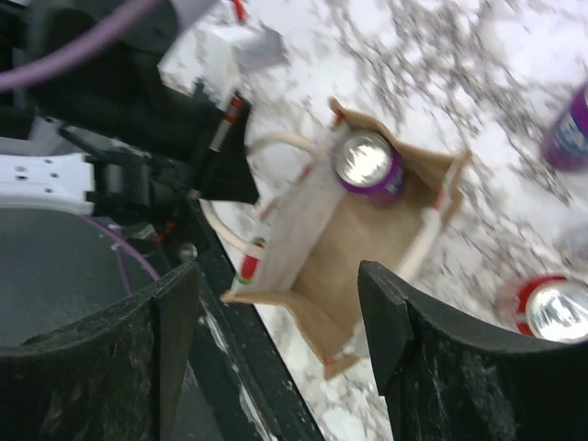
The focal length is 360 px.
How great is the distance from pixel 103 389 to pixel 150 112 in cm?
23.3

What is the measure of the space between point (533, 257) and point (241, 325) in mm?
363

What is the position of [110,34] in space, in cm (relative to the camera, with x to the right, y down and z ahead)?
(-9.8, -10.0, 19.0)

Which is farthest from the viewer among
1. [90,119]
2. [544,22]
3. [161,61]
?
[544,22]

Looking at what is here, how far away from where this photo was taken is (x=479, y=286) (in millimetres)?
401

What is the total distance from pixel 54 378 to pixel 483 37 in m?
0.529

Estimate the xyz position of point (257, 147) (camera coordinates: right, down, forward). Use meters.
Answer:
(-0.036, -0.070, 0.341)

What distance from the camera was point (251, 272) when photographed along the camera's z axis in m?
0.348

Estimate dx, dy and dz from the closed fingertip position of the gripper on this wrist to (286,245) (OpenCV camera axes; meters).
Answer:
(-0.004, 0.008, 0.249)

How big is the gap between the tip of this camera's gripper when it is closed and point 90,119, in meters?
0.185

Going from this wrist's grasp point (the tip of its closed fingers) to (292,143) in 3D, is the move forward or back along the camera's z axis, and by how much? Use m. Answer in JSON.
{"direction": "forward", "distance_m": 0.165}

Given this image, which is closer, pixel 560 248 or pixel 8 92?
pixel 8 92

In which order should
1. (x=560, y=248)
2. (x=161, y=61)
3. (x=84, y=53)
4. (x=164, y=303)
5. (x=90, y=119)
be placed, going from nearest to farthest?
(x=164, y=303)
(x=84, y=53)
(x=161, y=61)
(x=90, y=119)
(x=560, y=248)

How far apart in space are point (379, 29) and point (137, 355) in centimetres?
51.8

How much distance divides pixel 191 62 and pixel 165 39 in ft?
1.368

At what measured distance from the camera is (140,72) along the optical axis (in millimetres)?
223

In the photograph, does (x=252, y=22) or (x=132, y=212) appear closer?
(x=132, y=212)

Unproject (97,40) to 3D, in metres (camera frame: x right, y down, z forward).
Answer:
(-0.105, -0.096, 0.189)

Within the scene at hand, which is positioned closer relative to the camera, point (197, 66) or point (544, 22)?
point (544, 22)

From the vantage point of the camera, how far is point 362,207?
1.493ft

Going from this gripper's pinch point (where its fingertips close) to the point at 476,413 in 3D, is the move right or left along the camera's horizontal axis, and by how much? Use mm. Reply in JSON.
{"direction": "right", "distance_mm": 38}

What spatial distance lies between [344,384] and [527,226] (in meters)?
0.277

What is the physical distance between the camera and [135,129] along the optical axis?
265mm

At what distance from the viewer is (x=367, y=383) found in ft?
1.401

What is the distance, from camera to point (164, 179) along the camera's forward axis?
0.524 m

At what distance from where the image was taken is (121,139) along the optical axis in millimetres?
271

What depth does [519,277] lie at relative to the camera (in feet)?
1.275
